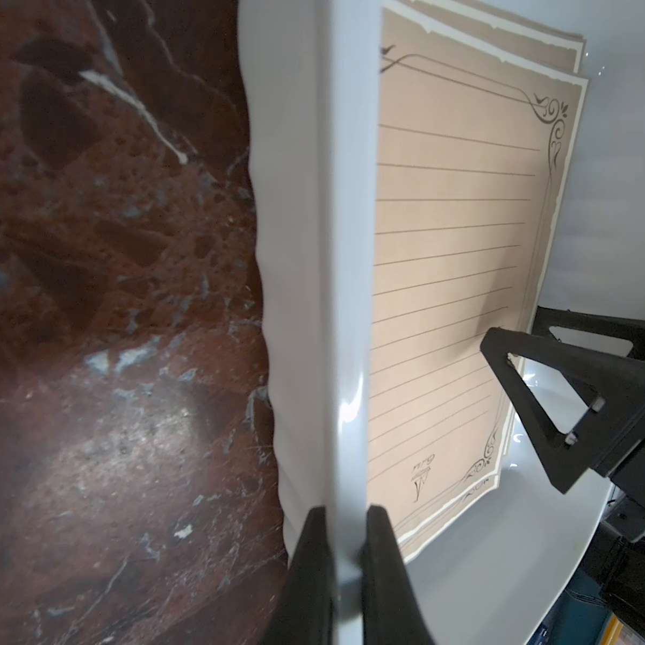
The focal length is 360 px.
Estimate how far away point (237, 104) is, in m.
0.105
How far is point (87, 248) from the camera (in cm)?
9.3
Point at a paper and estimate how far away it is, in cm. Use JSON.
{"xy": [478, 110], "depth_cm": 15.6}
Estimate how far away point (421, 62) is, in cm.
13.1
